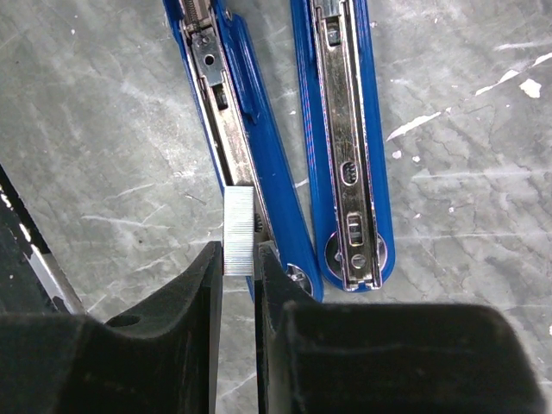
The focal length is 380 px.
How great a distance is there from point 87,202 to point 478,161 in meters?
0.199

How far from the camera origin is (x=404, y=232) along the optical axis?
18.3 centimetres

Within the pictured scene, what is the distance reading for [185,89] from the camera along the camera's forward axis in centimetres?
18.4

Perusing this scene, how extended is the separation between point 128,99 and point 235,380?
0.164 m

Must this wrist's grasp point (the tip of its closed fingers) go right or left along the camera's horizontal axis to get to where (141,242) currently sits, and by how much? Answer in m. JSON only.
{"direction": "left", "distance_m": 0.060}

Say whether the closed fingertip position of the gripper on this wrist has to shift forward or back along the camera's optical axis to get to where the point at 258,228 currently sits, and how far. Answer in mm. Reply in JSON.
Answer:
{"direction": "forward", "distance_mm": 19}

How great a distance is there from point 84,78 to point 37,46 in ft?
0.103

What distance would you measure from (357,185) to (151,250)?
0.117m

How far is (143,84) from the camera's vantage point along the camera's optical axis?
0.186 metres

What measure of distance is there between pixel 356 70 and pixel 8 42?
18.4cm

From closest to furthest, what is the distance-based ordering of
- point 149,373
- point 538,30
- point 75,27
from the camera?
point 149,373
point 538,30
point 75,27

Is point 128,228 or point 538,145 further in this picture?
point 128,228

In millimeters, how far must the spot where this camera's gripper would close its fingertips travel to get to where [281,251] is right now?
35

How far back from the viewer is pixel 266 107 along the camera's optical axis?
17.2 centimetres

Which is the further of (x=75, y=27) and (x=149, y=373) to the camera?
(x=75, y=27)

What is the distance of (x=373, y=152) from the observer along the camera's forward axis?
0.165 m

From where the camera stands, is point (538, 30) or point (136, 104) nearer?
point (538, 30)

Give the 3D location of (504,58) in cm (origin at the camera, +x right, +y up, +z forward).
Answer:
(9.7, 6.3, 16.3)

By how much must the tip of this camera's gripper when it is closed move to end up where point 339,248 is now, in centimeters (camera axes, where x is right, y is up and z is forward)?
(4.1, 0.0, 1.2)

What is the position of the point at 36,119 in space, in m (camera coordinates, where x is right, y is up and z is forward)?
(-0.132, 0.048, 0.197)

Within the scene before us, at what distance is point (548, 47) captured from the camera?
16.1 cm

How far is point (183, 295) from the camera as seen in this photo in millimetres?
89

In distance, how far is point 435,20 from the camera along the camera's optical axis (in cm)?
16.4

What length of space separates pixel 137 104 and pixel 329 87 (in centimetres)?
10.0

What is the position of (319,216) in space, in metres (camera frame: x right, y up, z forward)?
(0.020, -0.005, 0.180)

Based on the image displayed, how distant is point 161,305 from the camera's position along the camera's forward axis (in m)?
0.083

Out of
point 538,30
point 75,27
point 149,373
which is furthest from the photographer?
point 75,27
